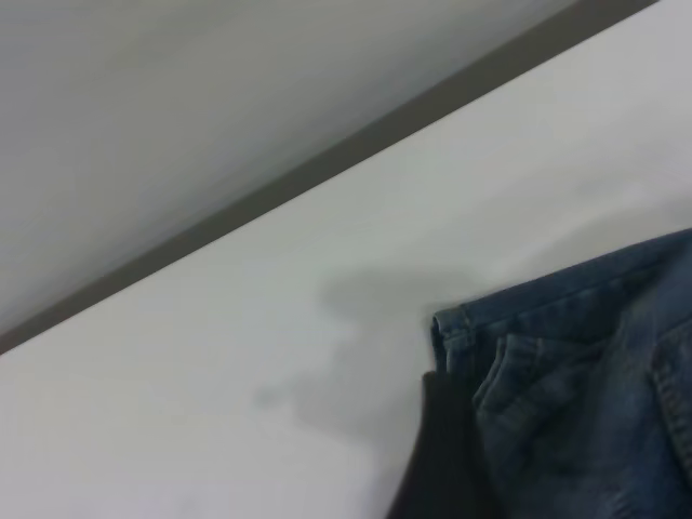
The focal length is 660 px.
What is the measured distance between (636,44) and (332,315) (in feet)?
0.71

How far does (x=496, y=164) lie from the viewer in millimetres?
359

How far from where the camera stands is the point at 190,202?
40.3 centimetres

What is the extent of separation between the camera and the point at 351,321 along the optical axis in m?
0.36

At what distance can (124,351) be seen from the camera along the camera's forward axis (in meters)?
0.38

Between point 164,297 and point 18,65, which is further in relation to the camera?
point 164,297

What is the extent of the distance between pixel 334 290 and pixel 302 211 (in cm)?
5.0

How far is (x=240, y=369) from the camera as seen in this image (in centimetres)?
36.2

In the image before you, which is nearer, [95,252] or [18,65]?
[18,65]

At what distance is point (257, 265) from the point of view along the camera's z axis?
37.6 cm

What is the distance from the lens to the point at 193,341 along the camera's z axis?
0.37 meters

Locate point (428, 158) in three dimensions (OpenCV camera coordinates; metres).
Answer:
(0.041, -0.060, 0.366)

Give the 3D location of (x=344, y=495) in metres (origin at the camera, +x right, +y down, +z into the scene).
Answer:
(-0.005, 0.116, 0.338)

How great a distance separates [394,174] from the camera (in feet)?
1.21

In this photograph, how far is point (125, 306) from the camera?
0.38 m

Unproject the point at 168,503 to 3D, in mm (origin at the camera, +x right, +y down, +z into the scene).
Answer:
(-98, 125, 352)

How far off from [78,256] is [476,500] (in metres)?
0.37

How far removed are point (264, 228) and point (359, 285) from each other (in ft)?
0.21

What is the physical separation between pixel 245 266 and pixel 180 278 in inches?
1.55

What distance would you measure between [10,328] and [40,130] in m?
0.16
